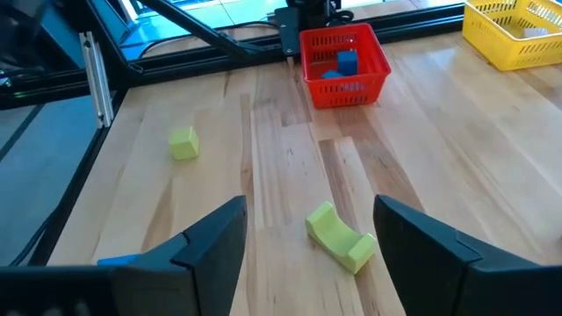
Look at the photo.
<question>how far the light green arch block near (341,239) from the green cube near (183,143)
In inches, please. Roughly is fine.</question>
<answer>9 inches</answer>
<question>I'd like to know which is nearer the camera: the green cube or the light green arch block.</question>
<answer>I'd say the light green arch block.</answer>
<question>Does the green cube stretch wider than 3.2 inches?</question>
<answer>No.</answer>
